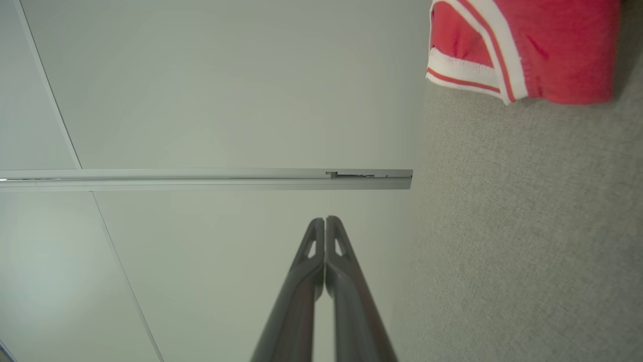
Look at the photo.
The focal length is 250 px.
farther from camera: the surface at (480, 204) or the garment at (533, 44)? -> The surface at (480, 204).
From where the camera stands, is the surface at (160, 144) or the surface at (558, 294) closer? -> The surface at (558, 294).
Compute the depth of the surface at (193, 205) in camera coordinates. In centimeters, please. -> 82.2 cm.
